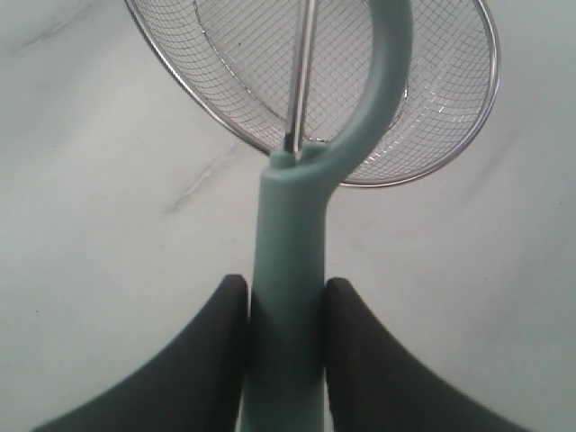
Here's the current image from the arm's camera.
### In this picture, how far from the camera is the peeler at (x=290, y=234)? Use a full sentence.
Seen from the camera, the peeler at (x=290, y=234) lies at a depth of 4.2 in.

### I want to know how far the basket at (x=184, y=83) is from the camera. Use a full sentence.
The distance from the camera to the basket at (x=184, y=83) is 11.8 in.

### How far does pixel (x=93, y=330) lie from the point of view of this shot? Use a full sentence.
From the lens, pixel (x=93, y=330) is about 13.2 in away.

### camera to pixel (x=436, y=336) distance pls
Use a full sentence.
The camera's distance to pixel (x=436, y=336) comes out to 13.3 in.

